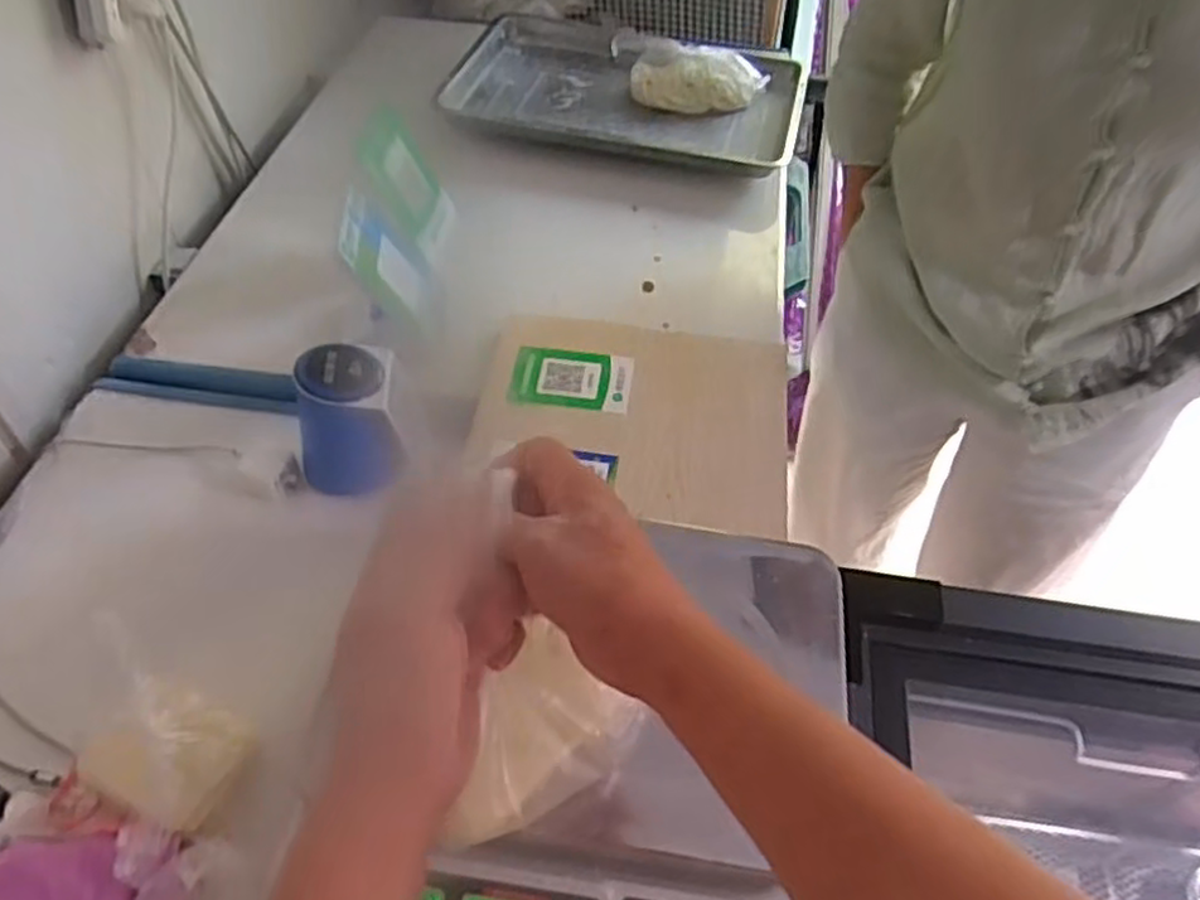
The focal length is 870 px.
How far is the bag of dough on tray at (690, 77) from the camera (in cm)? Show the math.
Edge pixels: (631, 68), (765, 87)
Actual size ≈ 19.7 cm
Size in the image = sqrt((765 - 631)^2 + (87 - 68)^2) = 135 px
Distance = focal length * actual size / size in the image = 870 * 19.7 / 135 = 127.0 cm
